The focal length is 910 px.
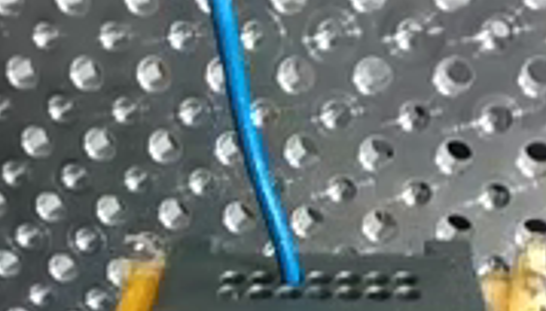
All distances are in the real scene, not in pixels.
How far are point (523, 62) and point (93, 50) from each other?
0.371 feet

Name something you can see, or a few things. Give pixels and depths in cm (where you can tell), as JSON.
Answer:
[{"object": "blue cable", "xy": [230, 62]}, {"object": "grey connector", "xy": [318, 309], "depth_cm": 11.4}]

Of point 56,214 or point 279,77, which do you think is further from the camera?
point 56,214

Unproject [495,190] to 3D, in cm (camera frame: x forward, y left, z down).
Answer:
(23.0, -5.7, 0.9)

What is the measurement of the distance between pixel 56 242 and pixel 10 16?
67mm

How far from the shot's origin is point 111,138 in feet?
0.85

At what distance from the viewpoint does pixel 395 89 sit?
8.93 inches

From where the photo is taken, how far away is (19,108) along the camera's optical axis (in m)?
0.27

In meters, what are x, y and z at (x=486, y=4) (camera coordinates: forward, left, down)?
(0.213, -0.049, -0.035)

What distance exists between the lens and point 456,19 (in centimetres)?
21.6

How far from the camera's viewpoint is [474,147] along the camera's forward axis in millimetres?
225

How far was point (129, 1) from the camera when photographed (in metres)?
0.24

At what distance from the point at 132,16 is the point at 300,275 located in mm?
139

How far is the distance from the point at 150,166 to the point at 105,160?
14mm

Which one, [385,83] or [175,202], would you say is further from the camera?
[175,202]

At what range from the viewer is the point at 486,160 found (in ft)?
0.74

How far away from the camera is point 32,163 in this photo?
0.889ft
